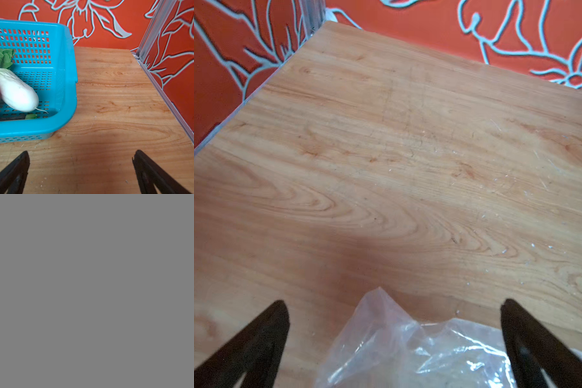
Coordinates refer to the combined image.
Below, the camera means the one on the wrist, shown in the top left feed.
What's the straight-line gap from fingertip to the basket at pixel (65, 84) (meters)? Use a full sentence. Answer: Distance from the claw tips to the basket at pixel (65, 84) is estimated at 0.077 meters.
